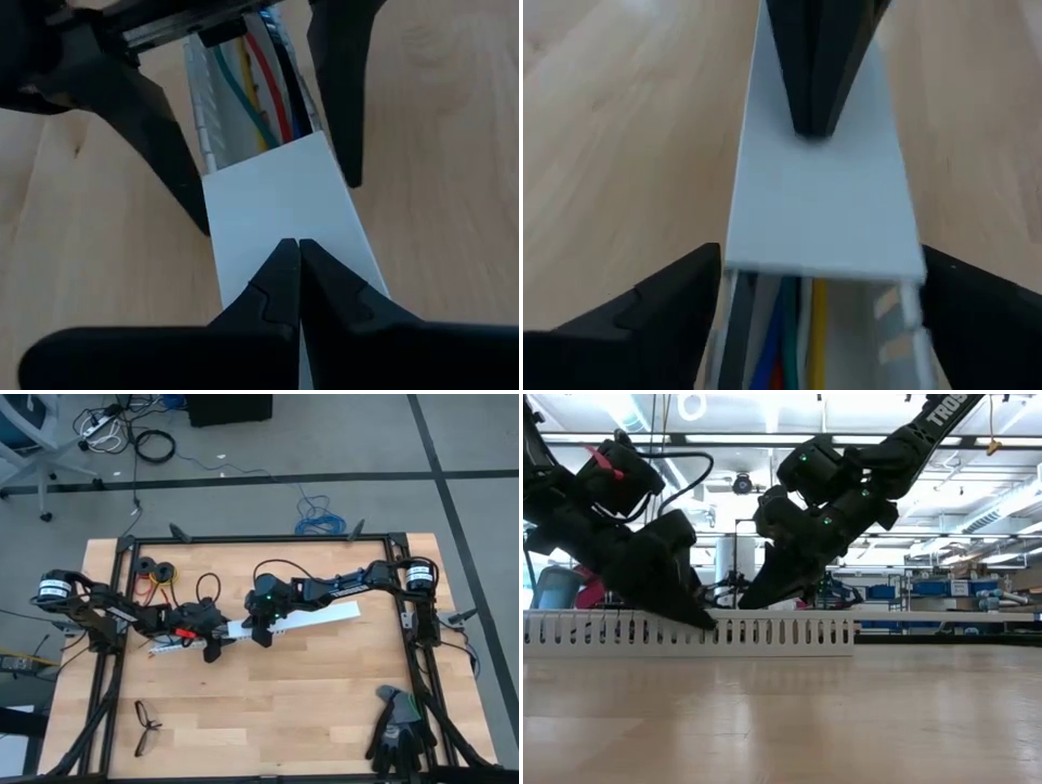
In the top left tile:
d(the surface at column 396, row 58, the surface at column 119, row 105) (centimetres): 12
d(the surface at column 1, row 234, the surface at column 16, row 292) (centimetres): 4
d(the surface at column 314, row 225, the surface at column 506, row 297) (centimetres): 7
